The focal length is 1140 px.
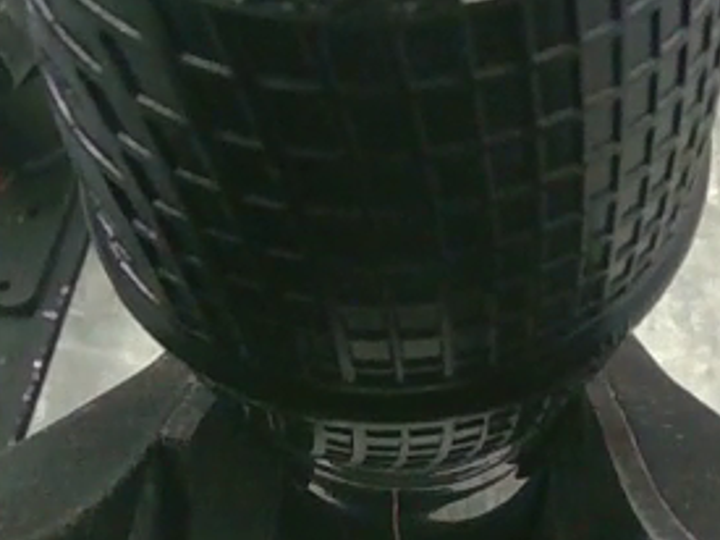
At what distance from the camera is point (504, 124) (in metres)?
0.07

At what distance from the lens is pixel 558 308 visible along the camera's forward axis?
85 millimetres

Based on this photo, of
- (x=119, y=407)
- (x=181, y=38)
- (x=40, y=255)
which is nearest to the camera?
(x=181, y=38)

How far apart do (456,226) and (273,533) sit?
70 mm

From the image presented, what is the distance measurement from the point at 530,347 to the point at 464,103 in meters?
0.03

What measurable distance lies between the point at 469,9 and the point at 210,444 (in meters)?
0.05

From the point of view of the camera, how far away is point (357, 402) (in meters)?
0.09

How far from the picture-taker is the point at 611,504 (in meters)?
0.09

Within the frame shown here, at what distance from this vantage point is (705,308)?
1.704 feet

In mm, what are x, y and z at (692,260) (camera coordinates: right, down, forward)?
(159, -4, 533)

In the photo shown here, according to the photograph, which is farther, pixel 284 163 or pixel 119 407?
pixel 119 407

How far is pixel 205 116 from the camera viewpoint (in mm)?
71

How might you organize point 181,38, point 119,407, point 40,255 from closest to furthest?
point 181,38 → point 119,407 → point 40,255

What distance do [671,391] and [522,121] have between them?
0.04 metres

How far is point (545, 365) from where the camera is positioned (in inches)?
3.57

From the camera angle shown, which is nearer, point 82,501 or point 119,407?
point 82,501

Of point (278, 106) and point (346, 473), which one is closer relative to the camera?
point (278, 106)

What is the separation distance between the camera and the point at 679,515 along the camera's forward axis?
75mm

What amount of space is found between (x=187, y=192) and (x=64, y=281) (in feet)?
1.60

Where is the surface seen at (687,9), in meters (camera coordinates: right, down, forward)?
(0.021, -0.017, 0.071)

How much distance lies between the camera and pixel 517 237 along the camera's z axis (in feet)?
0.26

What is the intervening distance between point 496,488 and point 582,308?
39 mm

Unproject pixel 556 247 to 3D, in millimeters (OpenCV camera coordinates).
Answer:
(14, -2, 80)
